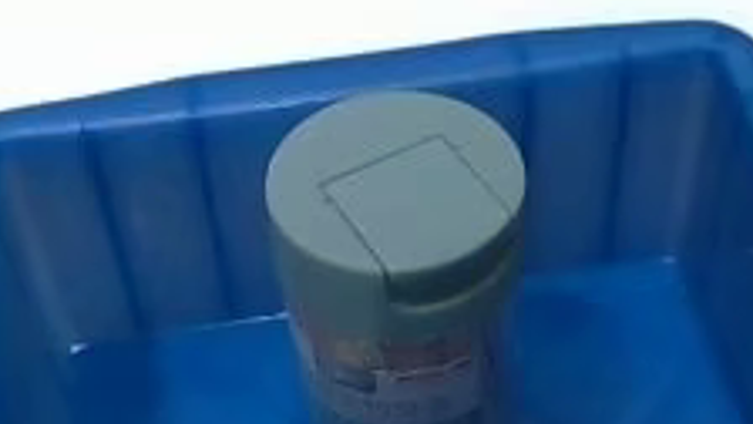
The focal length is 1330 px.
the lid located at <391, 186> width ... 4.6cm.
